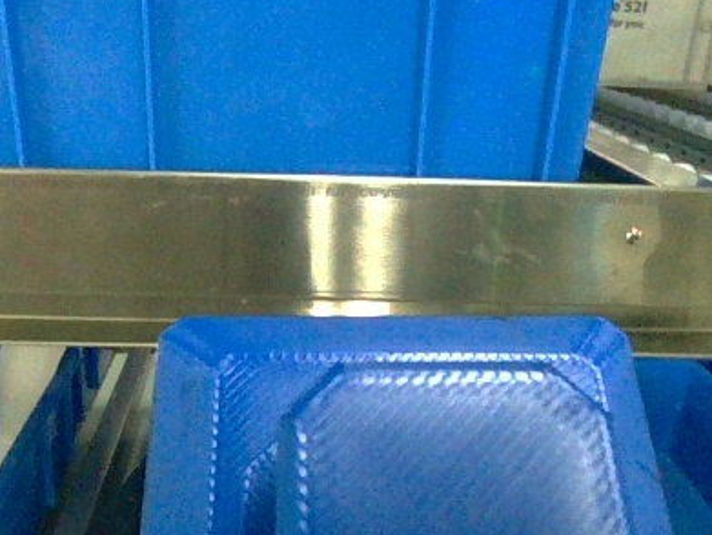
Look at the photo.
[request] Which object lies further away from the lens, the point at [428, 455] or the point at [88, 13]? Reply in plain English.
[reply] Looks like the point at [88, 13].
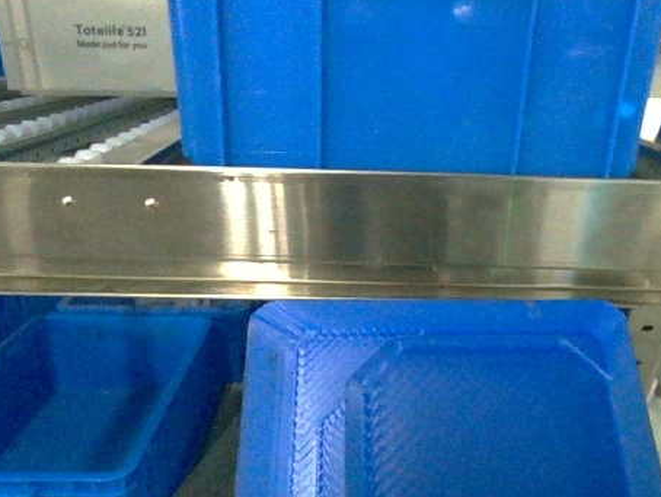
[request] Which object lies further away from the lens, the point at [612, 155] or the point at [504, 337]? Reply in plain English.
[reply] Looks like the point at [612, 155].
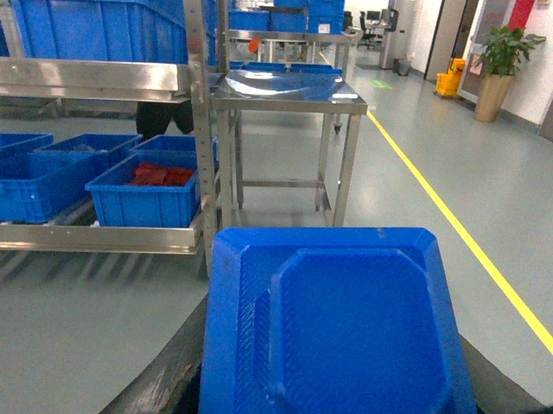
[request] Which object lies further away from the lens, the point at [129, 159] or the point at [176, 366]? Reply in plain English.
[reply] Looks like the point at [129, 159].
